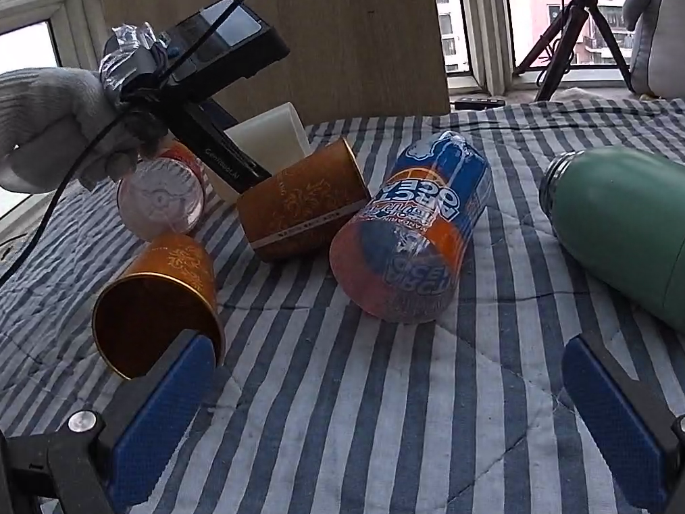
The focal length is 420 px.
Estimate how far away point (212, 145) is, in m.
0.270
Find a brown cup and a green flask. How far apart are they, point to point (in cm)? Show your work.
Brown cup: at (292, 212), depth ≈ 25.4 cm
Green flask: at (663, 230), depth ≈ 15.3 cm
Offset across the image ≈ 17.9 cm
Depth offset = 25.4 − 15.3 = 10.1 cm
Straight-line distance = √(offset across the image² + depth offset²) = √(17.9² + 10.1²) = 20.6 cm
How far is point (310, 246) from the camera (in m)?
0.267
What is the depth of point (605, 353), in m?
0.088
